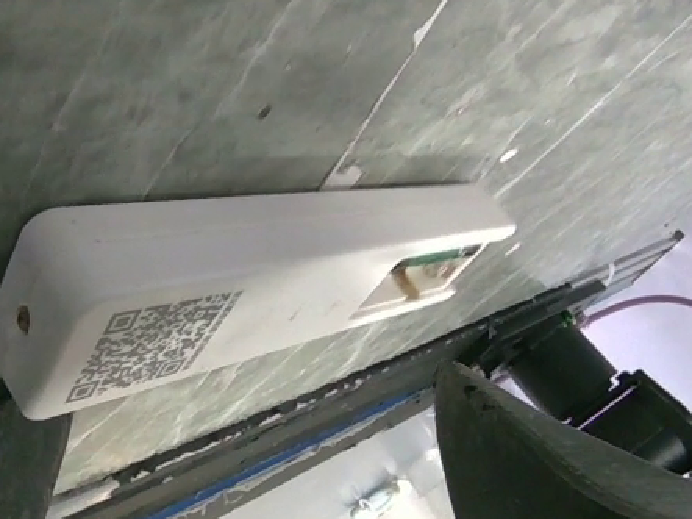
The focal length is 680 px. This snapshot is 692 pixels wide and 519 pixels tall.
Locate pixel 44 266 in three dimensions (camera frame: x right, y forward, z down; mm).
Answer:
(-46, 99, 1)

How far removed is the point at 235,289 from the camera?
12.2cm

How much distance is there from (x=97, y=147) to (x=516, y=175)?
0.17 metres

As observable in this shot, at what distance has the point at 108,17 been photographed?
0.284ft

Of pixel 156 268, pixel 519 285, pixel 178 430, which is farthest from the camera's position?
pixel 519 285

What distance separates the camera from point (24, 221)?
10.4cm

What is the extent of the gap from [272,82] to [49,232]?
4.6 cm

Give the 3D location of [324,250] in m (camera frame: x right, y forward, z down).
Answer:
(-0.005, 0.139, -0.002)

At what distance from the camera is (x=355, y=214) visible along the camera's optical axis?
0.515 ft

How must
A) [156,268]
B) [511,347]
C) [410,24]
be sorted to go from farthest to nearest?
[511,347] > [410,24] > [156,268]

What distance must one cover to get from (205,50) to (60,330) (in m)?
0.05

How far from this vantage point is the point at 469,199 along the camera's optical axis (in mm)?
202

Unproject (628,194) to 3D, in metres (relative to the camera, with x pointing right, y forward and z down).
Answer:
(0.155, 0.392, -0.035)

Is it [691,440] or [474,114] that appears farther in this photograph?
[691,440]

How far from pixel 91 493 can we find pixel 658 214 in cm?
45.1

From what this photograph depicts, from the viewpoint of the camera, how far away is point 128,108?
0.10 meters

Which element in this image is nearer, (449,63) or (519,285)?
(449,63)

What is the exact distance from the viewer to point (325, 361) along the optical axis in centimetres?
27.5

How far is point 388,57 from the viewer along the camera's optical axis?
0.14 meters

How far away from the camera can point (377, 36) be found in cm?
12.8

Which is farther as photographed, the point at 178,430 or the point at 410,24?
the point at 178,430

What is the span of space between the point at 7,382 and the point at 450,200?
4.94 inches

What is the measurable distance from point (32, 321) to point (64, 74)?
0.04 m
